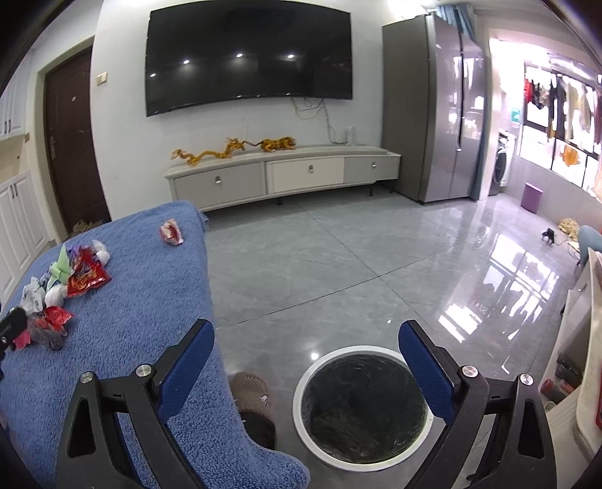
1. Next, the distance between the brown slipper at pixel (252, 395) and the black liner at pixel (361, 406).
It's about 27 centimetres.
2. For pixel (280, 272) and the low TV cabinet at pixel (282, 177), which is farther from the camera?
The low TV cabinet at pixel (282, 177).
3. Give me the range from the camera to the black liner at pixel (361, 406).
Around 46 centimetres.
